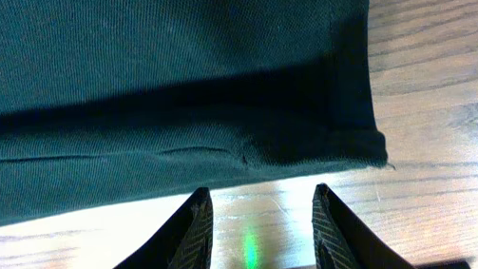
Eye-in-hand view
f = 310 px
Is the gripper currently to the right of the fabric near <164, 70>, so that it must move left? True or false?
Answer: True
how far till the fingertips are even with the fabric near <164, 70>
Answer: 49mm from the fingertips.
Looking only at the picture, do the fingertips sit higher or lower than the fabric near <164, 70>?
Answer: The fingertips are lower in the picture.
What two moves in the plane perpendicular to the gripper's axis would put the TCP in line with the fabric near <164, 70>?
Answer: The gripper should go 40mm to the left and 28mm up.
